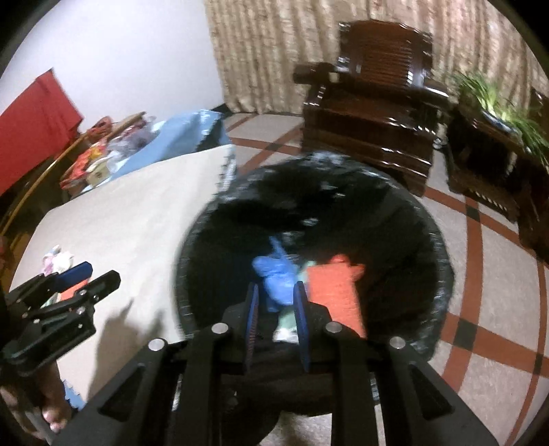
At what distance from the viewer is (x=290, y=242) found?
39.4 centimetres

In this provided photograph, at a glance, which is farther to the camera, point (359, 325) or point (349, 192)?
point (349, 192)

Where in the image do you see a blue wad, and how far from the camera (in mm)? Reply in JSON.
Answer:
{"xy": [275, 278], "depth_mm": 305}

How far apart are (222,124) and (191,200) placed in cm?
82.4

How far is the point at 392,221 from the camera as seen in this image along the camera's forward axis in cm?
26.1

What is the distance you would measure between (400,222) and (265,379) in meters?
0.248

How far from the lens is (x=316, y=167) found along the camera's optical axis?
31.3cm

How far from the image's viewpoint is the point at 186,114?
899mm

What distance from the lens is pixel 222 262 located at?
0.966 ft

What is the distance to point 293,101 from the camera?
1.871 metres

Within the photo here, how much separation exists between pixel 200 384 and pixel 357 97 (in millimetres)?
1672

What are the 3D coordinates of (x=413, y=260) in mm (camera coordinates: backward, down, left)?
(-218, 32, -169)

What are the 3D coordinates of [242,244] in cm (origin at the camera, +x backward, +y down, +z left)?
(-33.6, 1.6, 5.2)

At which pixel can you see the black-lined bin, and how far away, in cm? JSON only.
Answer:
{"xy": [439, 240], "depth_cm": 19.3}

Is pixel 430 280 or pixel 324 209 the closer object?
pixel 430 280

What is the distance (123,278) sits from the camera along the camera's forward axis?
281mm

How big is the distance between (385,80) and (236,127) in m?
1.493

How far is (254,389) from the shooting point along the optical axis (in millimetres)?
140

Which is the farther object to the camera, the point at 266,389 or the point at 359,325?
the point at 359,325
